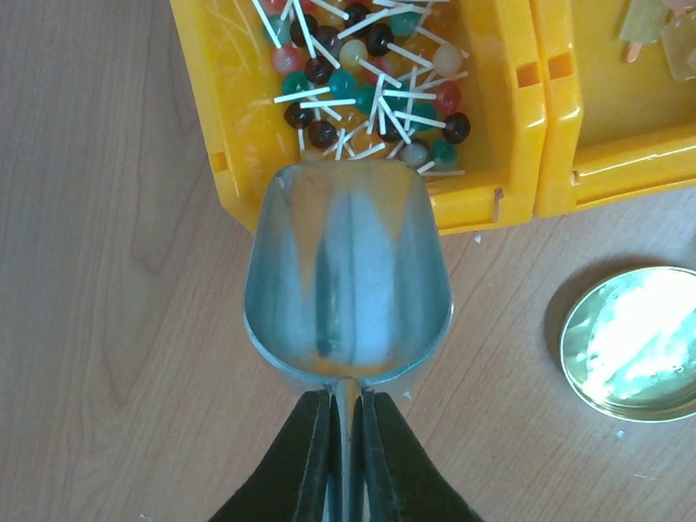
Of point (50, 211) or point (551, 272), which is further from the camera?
point (50, 211)

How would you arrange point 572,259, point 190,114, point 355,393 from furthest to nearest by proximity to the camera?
point 190,114 → point 572,259 → point 355,393

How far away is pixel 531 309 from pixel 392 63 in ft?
0.483

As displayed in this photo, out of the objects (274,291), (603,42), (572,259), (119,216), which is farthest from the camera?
(119,216)

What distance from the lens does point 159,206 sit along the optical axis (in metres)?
0.259

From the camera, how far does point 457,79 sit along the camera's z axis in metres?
0.199

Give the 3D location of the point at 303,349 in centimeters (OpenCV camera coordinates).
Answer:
(-1.0, 2.3, 11.1)

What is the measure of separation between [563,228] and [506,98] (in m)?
0.099

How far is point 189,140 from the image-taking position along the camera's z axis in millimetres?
245

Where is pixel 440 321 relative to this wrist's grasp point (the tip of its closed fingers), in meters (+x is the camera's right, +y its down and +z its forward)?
(0.025, -0.019, 0.019)

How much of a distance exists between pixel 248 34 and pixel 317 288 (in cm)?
13.6

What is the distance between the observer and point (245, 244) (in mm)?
254

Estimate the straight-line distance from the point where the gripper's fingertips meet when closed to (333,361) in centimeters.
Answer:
1.7

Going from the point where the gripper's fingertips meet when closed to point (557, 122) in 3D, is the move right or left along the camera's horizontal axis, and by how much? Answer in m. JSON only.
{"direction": "right", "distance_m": 0.069}

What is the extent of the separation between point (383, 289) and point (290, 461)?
0.209ft

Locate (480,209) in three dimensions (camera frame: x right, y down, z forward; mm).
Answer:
(56, -22, 175)

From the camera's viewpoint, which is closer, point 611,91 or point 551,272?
point 611,91

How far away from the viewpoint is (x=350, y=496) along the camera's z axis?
0.078 m

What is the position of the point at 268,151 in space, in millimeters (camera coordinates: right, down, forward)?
(-34, -50, 192)

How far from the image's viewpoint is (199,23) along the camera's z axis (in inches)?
6.17

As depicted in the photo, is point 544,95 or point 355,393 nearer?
point 355,393

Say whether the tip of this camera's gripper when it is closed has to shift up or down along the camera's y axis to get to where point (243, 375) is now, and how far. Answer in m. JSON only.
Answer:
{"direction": "down", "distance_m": 0.039}

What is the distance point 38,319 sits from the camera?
0.299 m

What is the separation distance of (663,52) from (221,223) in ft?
0.781

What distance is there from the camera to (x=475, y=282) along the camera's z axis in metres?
0.233

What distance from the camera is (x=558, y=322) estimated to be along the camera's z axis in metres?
0.230

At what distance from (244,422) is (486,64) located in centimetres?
25.2
